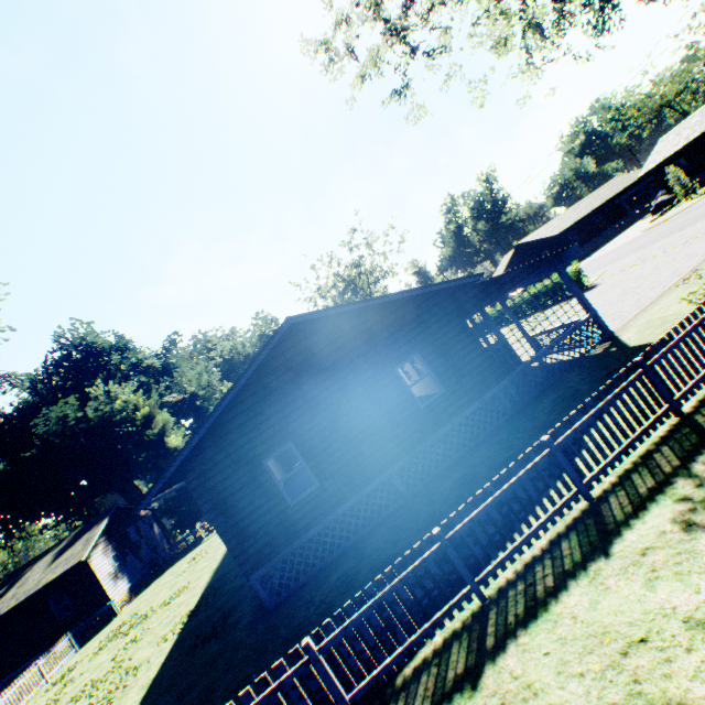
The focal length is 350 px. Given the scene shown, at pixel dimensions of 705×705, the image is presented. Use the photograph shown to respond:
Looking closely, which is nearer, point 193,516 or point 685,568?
point 685,568

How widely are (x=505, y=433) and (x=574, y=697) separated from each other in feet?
25.2

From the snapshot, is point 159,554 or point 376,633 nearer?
point 376,633

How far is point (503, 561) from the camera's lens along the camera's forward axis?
574cm

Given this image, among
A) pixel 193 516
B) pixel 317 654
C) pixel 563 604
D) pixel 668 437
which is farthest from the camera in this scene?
pixel 193 516

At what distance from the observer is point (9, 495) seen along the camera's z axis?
116 feet

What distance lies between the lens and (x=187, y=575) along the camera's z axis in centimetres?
2119

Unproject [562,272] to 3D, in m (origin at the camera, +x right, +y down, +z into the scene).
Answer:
(7.79, -2.97, 13.09)

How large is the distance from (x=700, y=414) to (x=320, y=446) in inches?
344

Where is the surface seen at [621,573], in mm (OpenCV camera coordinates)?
(3495, 2866, 4574)

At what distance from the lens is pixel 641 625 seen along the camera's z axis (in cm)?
390

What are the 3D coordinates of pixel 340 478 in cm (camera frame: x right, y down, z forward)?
(-36, 387, 1082)

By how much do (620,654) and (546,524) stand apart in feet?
8.23

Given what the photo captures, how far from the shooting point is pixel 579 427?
630 centimetres

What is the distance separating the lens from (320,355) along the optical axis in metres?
11.4

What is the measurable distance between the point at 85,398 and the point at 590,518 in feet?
161

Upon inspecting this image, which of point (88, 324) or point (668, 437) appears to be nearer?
point (668, 437)

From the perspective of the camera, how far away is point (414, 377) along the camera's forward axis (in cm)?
1970

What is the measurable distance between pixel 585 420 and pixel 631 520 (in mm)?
1701

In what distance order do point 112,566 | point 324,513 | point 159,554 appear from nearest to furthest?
point 324,513 < point 112,566 < point 159,554

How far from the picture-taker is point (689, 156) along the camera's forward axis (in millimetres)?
36750

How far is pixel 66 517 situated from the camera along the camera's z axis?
33.9 metres

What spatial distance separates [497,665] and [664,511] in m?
3.15
